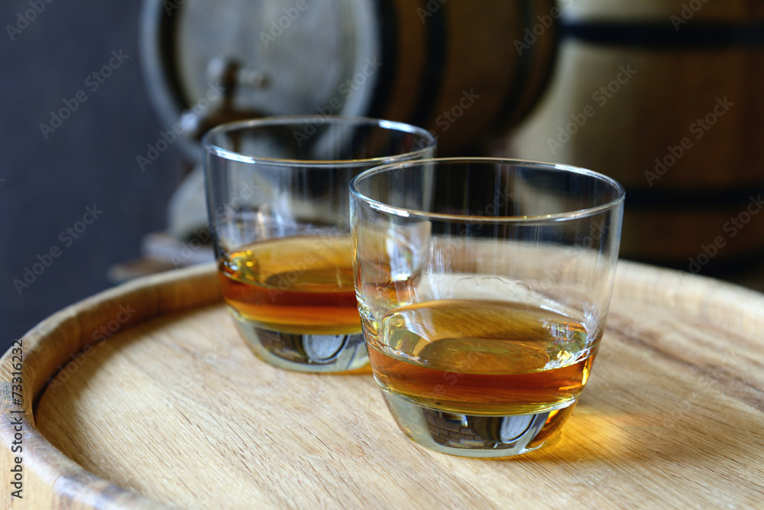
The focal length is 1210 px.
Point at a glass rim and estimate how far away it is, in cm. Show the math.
Position in the image: (490, 219)
Opposite edges: (350, 189), (625, 196)
Size in the image = √((625 - 350)² + (196 - 189)²) = 275 px
Physical size ≈ 8.6 cm
Distance = focal length × physical size / size in the image = 1210 × 8.6 / 275 = 37.8 cm
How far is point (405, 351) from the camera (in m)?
0.392
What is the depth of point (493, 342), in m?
0.399
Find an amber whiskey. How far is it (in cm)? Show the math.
Position in the image: (481, 357)
Opposite edges: (369, 350), (591, 364)
Size in the image = √((591 - 369)² + (364 - 350)²) = 222 px
Physical size ≈ 7.2 cm
Distance = focal length × physical size / size in the image = 1210 × 7.2 / 222 = 39.2 cm
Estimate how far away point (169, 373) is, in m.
0.457
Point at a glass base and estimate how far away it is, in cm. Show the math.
Position in the image: (475, 428)
Opposite edges: (396, 420), (556, 433)
Size in the image = √((556 - 396)² + (433 - 420)²) = 161 px
Physical size ≈ 5.2 cm
Distance = focal length × physical size / size in the image = 1210 × 5.2 / 161 = 39.1 cm
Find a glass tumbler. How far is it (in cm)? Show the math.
Position in the image: (483, 293)
Opposite edges: (474, 454), (490, 158)
Size in the image = √((490 - 474)² + (454 - 158)²) = 296 px
Physical size ≈ 9.8 cm
Distance = focal length × physical size / size in the image = 1210 × 9.8 / 296 = 40.1 cm
